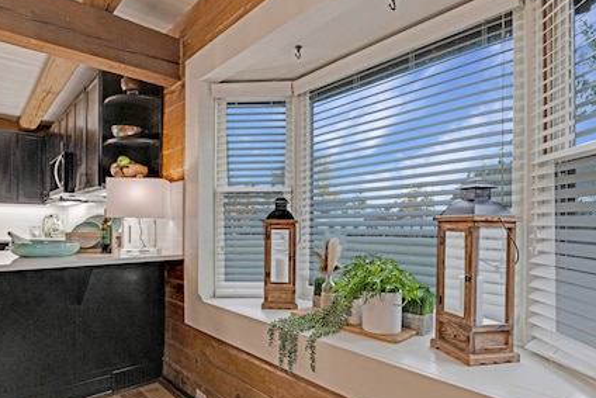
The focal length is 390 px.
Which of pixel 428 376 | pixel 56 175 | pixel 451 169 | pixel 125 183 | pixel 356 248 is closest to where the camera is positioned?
pixel 428 376

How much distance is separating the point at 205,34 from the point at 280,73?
0.53 m

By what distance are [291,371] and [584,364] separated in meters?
1.07

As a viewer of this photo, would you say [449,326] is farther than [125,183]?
No

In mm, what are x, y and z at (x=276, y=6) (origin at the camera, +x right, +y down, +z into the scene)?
(-103, -881, 1860)

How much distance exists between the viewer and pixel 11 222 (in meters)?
4.99

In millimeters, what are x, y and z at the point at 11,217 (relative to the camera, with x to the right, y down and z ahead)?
(-3751, 246, 4988)

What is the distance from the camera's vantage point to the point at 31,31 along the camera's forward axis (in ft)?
6.99

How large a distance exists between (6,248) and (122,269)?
2.95 meters

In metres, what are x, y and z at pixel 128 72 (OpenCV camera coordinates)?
(-1.12, -0.83, 2.60)

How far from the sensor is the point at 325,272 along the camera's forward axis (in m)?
1.90

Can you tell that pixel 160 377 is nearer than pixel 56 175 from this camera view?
Yes

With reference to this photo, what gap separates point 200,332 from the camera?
237 cm

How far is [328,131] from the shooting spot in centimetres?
234

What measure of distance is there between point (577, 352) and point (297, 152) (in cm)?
171

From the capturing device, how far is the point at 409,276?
1.67 meters

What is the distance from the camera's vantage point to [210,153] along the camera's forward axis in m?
2.47

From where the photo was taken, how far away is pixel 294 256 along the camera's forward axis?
2040 millimetres

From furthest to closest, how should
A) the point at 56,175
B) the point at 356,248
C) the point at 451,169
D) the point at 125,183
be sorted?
the point at 56,175
the point at 125,183
the point at 356,248
the point at 451,169

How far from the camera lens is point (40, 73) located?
11.6 ft

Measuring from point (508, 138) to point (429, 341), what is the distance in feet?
2.80

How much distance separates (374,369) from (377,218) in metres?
0.84

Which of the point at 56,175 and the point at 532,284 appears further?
the point at 56,175
